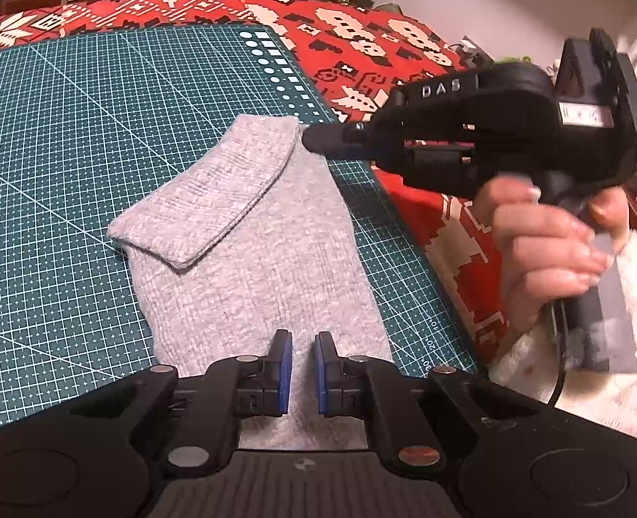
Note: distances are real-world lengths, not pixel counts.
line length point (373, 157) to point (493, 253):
14.3 centimetres
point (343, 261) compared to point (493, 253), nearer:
Point (343, 261)
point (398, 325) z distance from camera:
23.4 centimetres
